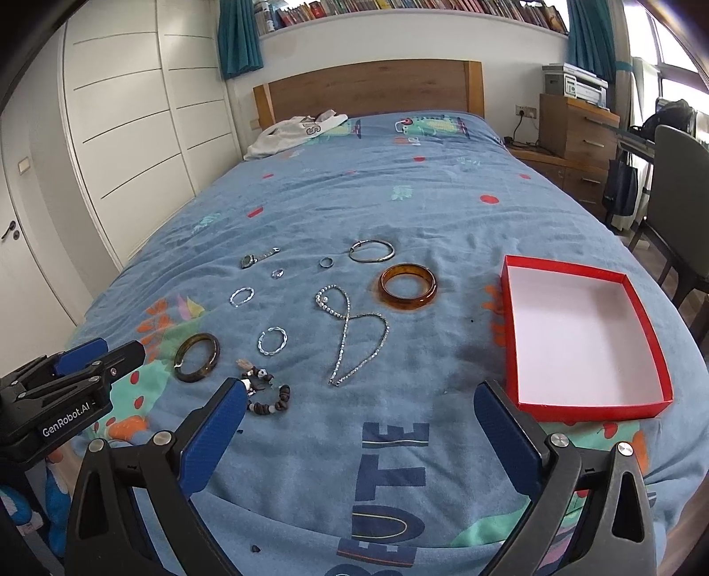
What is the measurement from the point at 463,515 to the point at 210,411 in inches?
8.04

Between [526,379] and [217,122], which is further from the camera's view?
[217,122]

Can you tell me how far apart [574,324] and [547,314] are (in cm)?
4.0

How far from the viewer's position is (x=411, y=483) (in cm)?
18.6

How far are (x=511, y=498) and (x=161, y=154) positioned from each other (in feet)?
5.80

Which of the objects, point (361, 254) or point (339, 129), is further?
point (339, 129)

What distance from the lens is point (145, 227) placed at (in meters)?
1.01

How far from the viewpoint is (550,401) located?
208mm

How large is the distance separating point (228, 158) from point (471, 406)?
215.7cm

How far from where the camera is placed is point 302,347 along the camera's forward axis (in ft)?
0.99

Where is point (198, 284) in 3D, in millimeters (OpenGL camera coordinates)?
(-288, 31, -423)

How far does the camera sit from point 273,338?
32.0 cm

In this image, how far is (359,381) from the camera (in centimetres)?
26.0

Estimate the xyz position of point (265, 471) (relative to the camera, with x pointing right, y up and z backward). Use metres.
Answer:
(-0.087, -0.153, -0.203)

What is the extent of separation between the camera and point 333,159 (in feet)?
3.04

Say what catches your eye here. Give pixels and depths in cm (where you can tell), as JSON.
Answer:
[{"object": "amber bangle", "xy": [408, 285]}, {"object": "beaded bracelet", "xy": [265, 394]}, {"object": "empty red box", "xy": [581, 330], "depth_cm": 25.2}, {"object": "dark brown bangle", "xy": [197, 356]}, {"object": "silver chain necklace", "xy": [354, 330]}]

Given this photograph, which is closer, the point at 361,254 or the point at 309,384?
the point at 309,384

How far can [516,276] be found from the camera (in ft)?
1.04
